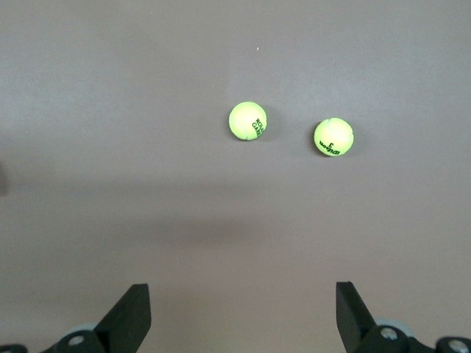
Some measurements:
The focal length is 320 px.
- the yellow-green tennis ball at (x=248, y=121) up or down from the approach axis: Up.
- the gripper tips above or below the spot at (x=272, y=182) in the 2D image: Below.
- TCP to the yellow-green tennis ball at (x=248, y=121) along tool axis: 39.4 cm.
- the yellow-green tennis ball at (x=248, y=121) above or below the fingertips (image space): Above.
